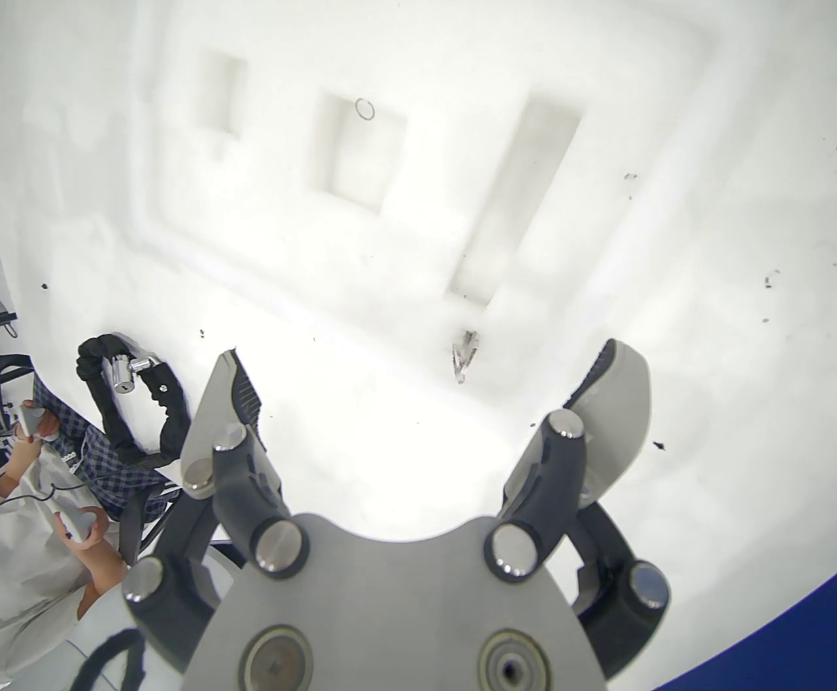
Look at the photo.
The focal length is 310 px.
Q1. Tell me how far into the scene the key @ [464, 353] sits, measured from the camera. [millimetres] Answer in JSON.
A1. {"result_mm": 172}

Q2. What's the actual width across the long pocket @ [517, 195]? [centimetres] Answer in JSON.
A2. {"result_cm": 2}

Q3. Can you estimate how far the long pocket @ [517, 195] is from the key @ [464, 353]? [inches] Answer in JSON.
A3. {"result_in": 3}

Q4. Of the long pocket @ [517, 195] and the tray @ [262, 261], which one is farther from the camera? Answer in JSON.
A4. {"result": "tray"}

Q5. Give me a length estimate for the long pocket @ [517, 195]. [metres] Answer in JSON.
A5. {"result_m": 0.09}

